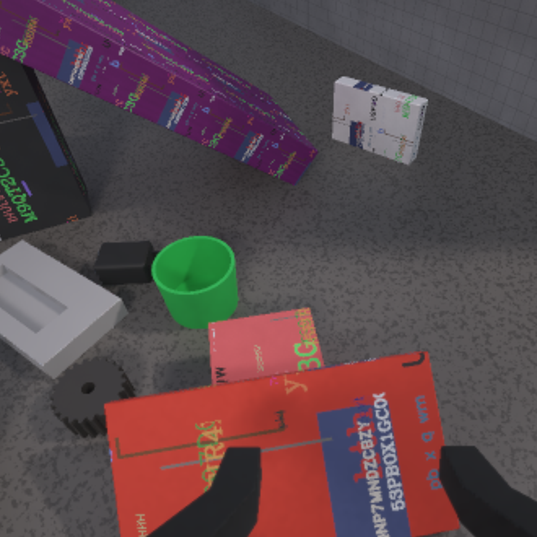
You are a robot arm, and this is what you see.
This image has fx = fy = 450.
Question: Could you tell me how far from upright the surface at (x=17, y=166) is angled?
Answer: 0 degrees

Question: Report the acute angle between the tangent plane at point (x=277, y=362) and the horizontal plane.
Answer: 0 degrees

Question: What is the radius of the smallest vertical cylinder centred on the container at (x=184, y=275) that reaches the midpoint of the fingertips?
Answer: 6 inches

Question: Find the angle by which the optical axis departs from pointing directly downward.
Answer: 45 degrees

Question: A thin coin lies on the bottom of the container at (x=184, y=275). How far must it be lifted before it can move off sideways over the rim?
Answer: 1 inch

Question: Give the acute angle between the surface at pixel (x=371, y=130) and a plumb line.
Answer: 0 degrees

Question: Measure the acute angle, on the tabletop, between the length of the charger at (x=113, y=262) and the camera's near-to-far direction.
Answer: 85 degrees

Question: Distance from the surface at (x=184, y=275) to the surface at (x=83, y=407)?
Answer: 4 inches

